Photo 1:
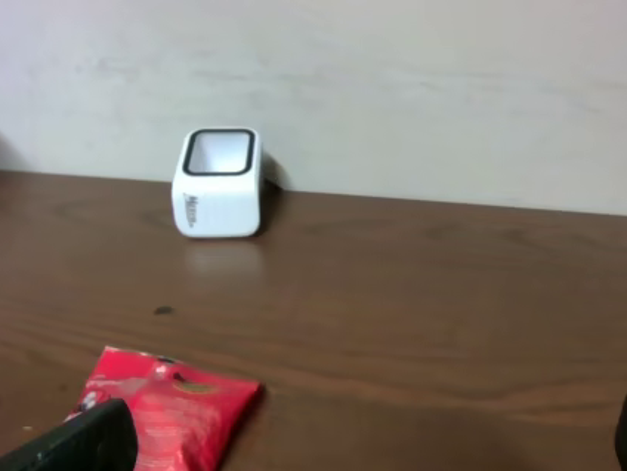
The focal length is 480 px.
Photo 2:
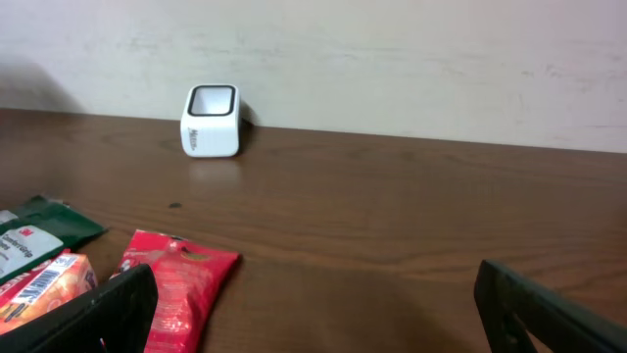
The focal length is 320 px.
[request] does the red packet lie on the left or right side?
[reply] left
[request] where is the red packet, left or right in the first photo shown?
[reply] left
